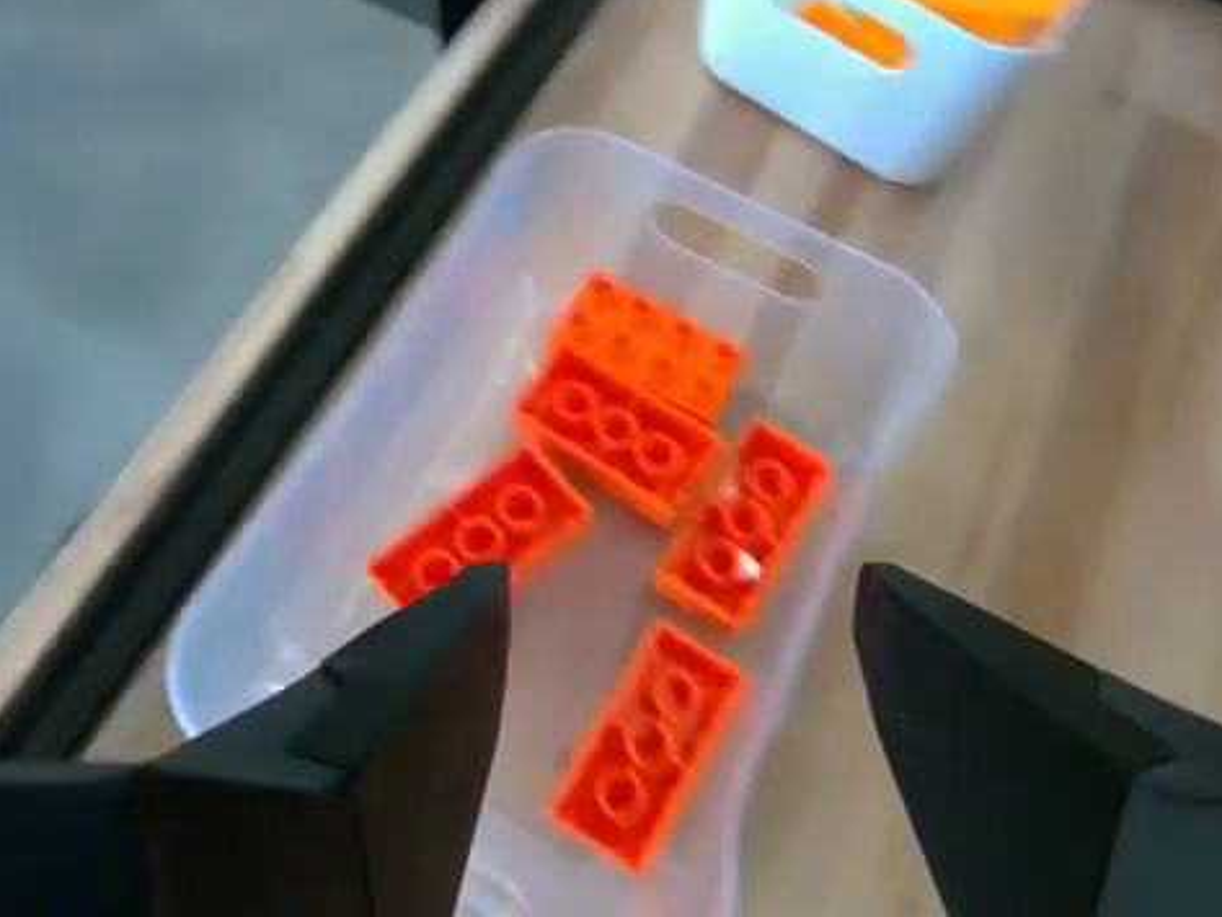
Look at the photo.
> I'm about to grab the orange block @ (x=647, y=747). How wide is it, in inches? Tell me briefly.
The orange block @ (x=647, y=747) is roughly 1.3 inches across.
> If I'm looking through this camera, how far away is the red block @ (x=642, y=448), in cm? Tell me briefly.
Along the camera's viewing axis, the red block @ (x=642, y=448) is 26.7 centimetres out.
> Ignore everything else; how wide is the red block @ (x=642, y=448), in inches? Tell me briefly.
For the red block @ (x=642, y=448), the width is 1.3 inches.
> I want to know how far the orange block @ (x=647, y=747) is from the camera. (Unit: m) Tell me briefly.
The orange block @ (x=647, y=747) has a depth from the camera of 0.238 metres.
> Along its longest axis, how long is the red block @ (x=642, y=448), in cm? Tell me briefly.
The longest visible dimension of the red block @ (x=642, y=448) is 6.2 centimetres.
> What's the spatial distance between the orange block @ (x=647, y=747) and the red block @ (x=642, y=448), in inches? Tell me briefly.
From the orange block @ (x=647, y=747) to the red block @ (x=642, y=448) it is 3.6 inches.
